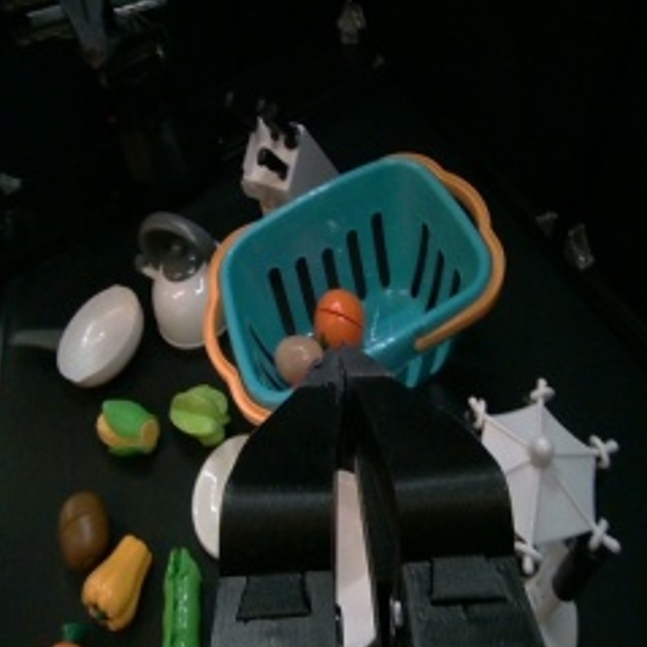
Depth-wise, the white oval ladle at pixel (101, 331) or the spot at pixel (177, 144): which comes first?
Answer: The white oval ladle at pixel (101, 331).
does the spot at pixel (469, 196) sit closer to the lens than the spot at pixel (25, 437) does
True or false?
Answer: True.
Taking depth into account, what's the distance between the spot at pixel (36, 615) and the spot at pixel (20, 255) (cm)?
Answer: ~47.7cm.
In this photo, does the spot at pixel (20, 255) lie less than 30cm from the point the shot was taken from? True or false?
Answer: False.
